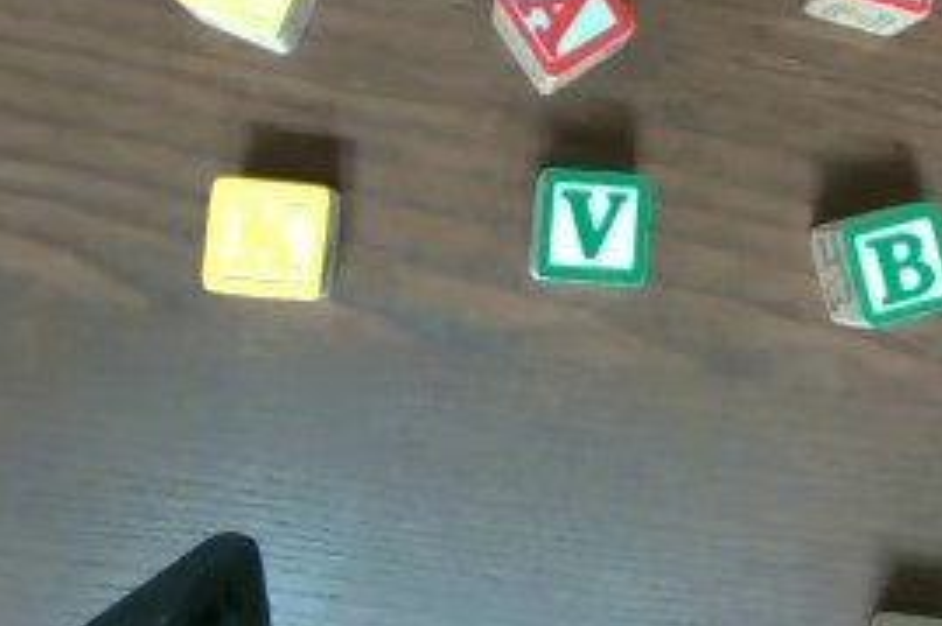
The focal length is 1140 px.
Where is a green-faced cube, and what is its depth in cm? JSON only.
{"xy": [590, 211], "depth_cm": 31.0}
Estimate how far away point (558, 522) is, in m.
0.334
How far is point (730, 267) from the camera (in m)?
0.345
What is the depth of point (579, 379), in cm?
33.7
